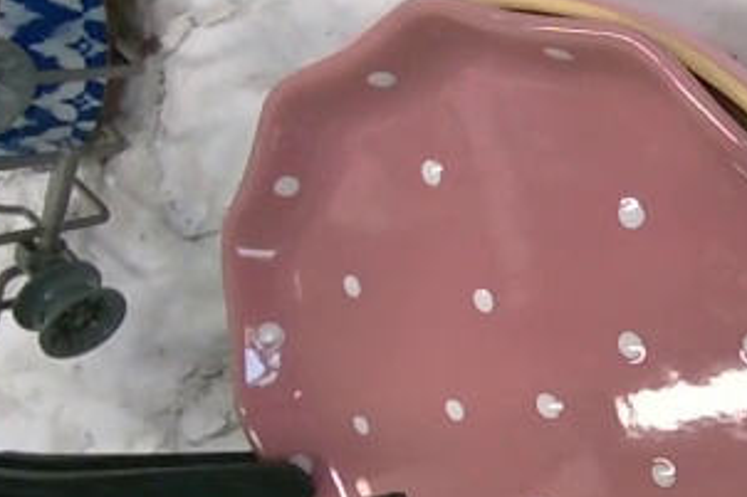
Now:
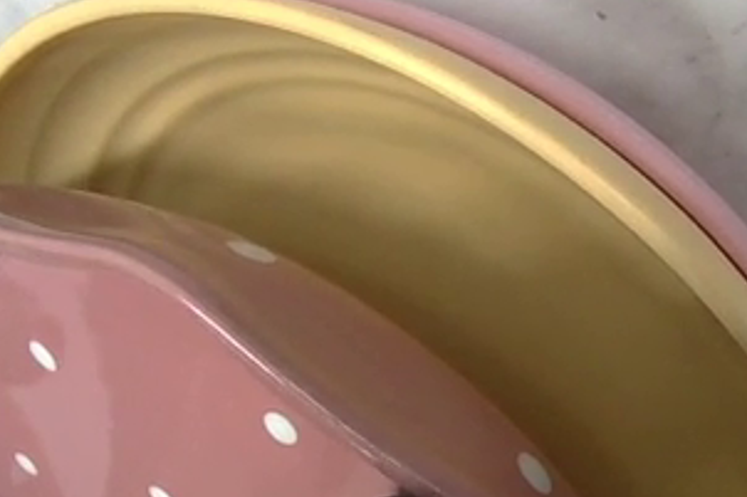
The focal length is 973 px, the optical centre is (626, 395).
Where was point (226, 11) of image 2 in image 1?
[502, 19]
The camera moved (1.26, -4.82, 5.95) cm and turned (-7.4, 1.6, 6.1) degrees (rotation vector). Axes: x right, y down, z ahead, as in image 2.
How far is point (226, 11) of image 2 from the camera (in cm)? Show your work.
Same point in image 1: (502, 19)
Lens distortion: small
Corrected for the turn = (502, 19) rotated by (7.4, -1.6, -6.1) degrees = (417, -118)
Disparity in x = 417 − 226 = 191 px
Pixels from centre = 417 − 626 = -209 px
Depth = (focal length × move right − pixels from centre × move ahead) / disparity = (973 × 1.26 − (-209) × 5.95) / 191 = (1225.98 − (-1243.55)) / 191 = 2469.53 / 191 = 12.9 cm
